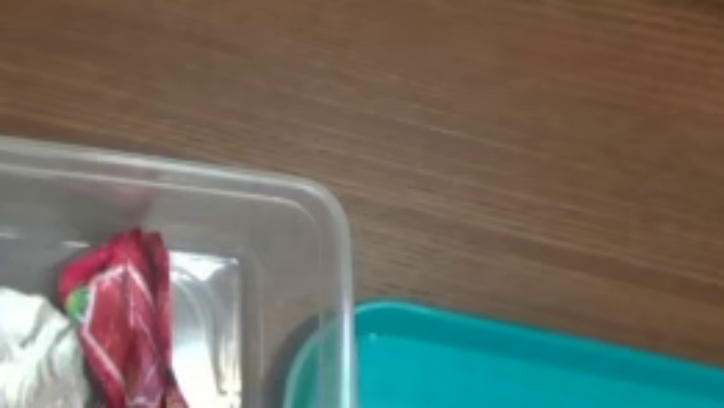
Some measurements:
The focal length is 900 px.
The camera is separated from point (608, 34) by 51.1 cm.
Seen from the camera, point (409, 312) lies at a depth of 41.5 cm.
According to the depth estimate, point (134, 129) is 40.3 cm from the camera.
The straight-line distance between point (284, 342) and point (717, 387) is 23.4 cm.
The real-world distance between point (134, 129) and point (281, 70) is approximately 7.8 cm.
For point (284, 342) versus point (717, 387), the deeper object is point (717, 387).
